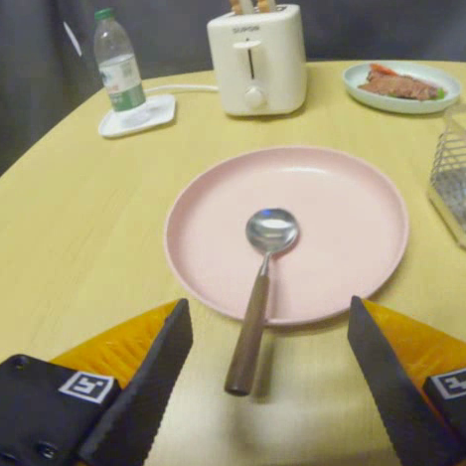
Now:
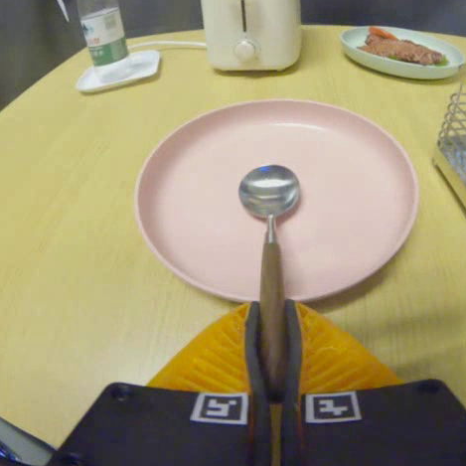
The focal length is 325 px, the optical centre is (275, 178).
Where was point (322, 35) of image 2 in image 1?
[326, 73]
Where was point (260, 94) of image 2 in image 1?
[270, 140]
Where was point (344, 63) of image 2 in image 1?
[347, 101]
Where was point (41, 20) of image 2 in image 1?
[57, 60]
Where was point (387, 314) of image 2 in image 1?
hidden
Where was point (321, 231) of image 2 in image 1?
[318, 263]
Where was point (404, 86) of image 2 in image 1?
[403, 122]
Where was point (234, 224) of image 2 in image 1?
[250, 259]
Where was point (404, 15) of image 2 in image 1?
[404, 43]
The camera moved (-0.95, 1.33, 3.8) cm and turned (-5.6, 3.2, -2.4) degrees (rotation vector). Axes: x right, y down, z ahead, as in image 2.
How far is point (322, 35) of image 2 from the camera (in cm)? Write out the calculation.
Same point in image 1: (326, 73)
Lens distortion: too large to triangulate
Depth by eye ≈ 58.8 cm
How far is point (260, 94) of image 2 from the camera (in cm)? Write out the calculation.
Same point in image 1: (270, 140)
Lens distortion: too large to triangulate
Depth by eye ≈ 39.4 cm
